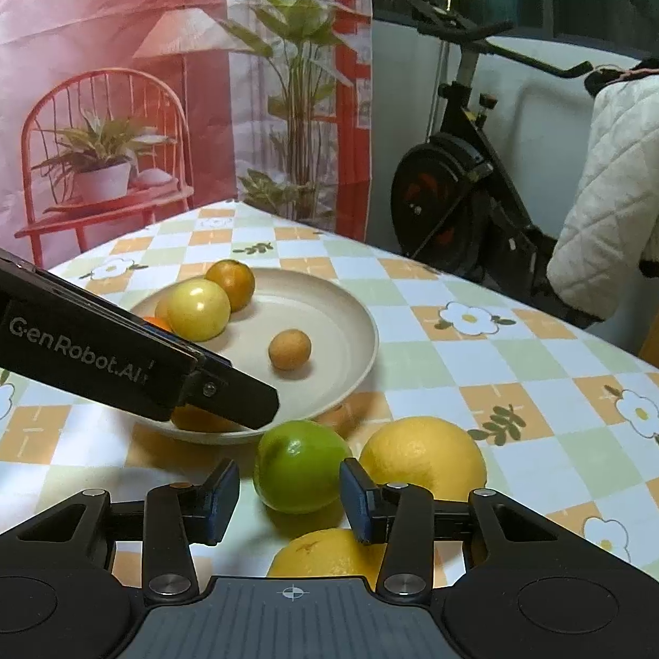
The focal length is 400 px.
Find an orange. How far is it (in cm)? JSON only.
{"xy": [230, 274], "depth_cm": 31.3}
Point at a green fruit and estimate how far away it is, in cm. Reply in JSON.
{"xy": [299, 454], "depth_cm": 15.4}
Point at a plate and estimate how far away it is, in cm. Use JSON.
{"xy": [340, 329], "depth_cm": 30.2}
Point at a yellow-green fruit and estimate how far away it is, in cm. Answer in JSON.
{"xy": [429, 452], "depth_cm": 15.8}
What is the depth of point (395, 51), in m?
1.052
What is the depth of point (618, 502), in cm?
17.6
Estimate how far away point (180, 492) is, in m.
0.095
